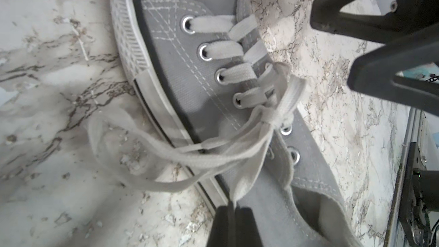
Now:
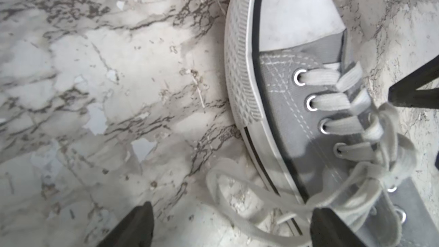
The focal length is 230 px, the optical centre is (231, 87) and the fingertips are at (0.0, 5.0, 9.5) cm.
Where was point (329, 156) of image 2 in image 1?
[229, 107]
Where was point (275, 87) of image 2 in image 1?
[161, 34]
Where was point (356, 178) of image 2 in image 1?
[252, 124]
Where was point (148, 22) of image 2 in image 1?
out of view
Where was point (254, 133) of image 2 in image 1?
[143, 84]
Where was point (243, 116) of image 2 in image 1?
[130, 67]
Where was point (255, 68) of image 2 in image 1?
[137, 13]
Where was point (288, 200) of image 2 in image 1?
[182, 148]
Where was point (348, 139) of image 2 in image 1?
[243, 87]
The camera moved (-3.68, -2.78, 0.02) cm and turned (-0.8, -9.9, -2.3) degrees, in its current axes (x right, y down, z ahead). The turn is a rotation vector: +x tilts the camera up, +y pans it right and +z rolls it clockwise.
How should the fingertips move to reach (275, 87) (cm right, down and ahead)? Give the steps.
Match in image 1: (161, 34)
Lens distortion: small
Without the rotation = (161, 34) rotated by (0.8, 9.9, 2.3) degrees = (205, 31)
Shift in x = 205 - 275 = -70 px
Pixels from centre = 205 - 231 = -26 px
Depth = (focal length · move right - pixels from centre · move ahead) / shift = (230 · (-3.68) - (-26) · 0.02) / (-70) = (-846.4 - (-0.52)) / (-70) = -845.88 / (-70) = 12.1 cm
Right of the camera = (x - centre x) · depth / focal length = (275 - 231) · 12.1 / 230 = 2.3 cm
Down from the camera = (y - centre y) · depth / focal length = (87 - 87) · 12.1 / 230 = 0.0 cm
From the fingertips = (right, down, depth) - fingertips = (2.3, 0.0, 12.1) - (0.0, 5.0, 9.5) = (2.3, -5.0, 2.6) cm
Between the fingers? no
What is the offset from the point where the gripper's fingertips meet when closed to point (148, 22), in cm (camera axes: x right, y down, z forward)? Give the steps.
Match in image 1: out of view, so can't triangulate
Depth ≈ 12.0 cm
Right of the camera ≈ -4.3 cm
Down from the camera ≈ -3.2 cm
From the fingertips = (right, down, depth) - fingertips = (-4.3, -3.2, 12.0) - (0.0, 5.0, 9.5) = (-4.3, -8.2, 2.5) cm
Between the fingers? no
